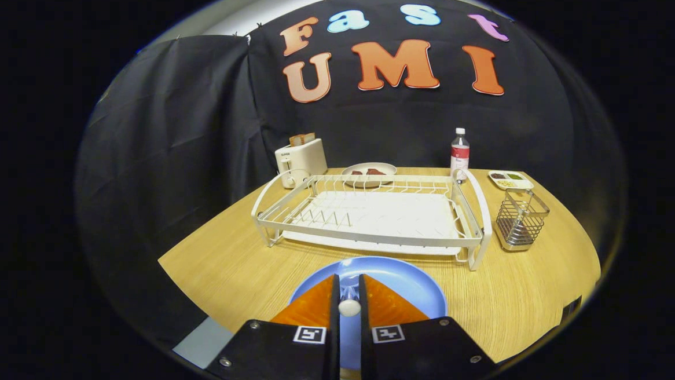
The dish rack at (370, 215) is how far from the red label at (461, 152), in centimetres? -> 34.9 centimetres
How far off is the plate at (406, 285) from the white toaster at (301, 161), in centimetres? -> 49.9 centimetres
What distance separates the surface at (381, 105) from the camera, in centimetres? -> 71.2 centimetres
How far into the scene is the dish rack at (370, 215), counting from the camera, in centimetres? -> 40.2 centimetres
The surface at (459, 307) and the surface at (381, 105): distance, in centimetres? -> 80.6 centimetres
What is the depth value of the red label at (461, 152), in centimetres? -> 45.6 centimetres
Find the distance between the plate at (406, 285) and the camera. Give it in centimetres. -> 21.2 centimetres
